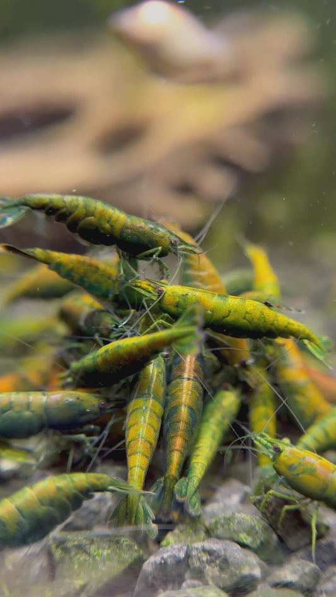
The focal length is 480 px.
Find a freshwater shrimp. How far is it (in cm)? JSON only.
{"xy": [232, 314], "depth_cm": 6.1}
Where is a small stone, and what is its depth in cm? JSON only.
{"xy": [247, 533], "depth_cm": 5.1}
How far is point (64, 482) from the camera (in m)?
0.05
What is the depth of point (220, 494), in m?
0.06
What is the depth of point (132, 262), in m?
0.07
